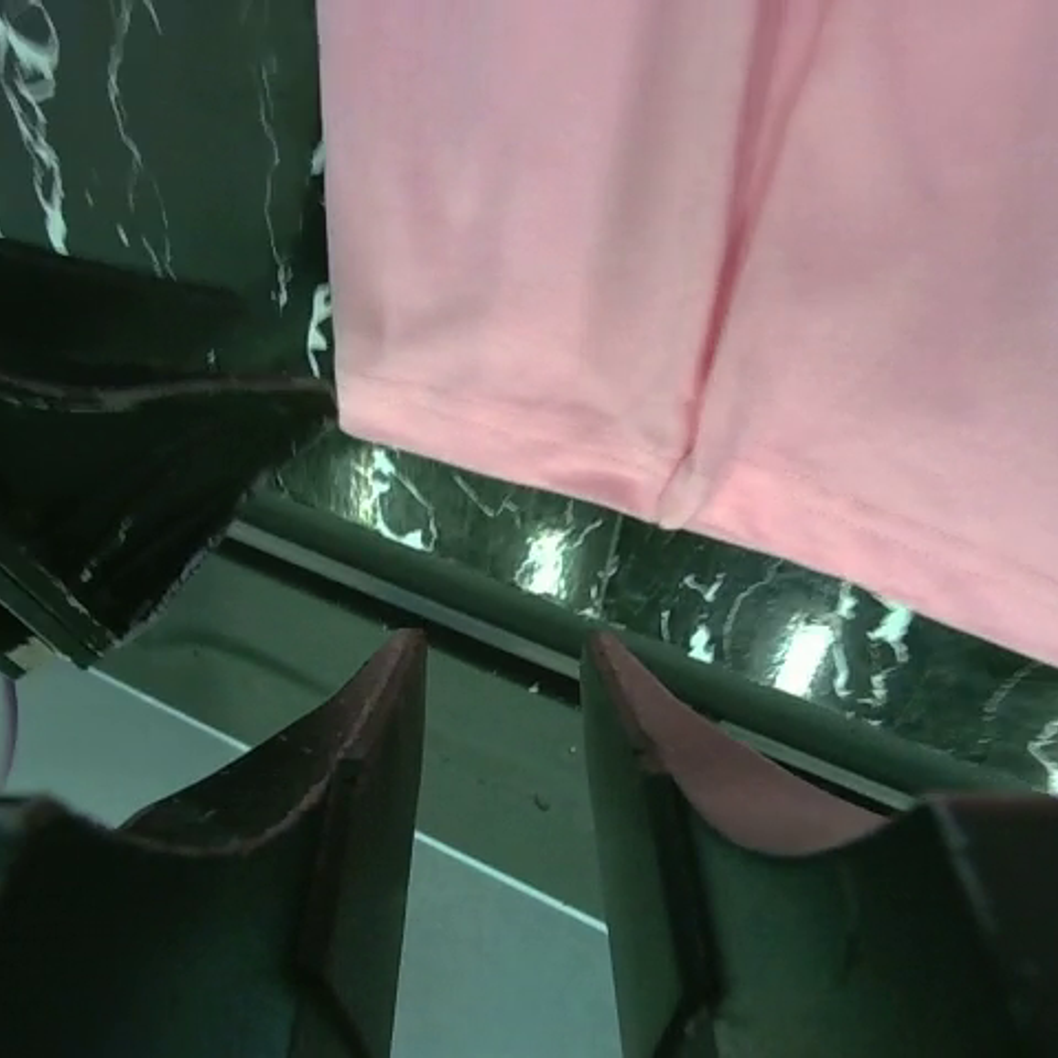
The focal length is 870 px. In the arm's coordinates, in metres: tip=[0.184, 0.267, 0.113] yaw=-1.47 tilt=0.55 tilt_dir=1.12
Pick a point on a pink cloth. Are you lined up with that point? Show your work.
Pink cloth: pixel (827, 285)
Where the gripper would land: (671, 434)
Offset right in the picture: about 0.029 m
Offset up in the picture: about 0.041 m
Picture right, in the arm's axes = (cos(yaw), sin(yaw)) = (cos(-1.47), sin(-1.47)) = (0.101, -0.995)
Picture up, in the arm's axes = (-sin(yaw), cos(yaw)) = (0.995, 0.101)
Move = offset right * picture right + offset up * picture up = 0.029 * (0.101, -0.995) + 0.041 * (0.995, 0.101) = (0.044, -0.025) m
Goal = tip + move = (0.184, 0.267) + (0.044, -0.025) = (0.228, 0.242) m
Distance to move = sqrt(0.044^2 + (-0.025)^2) = 0.051 m
Lined up (within 0.02 m)? 0.051 >= 0.02, so no
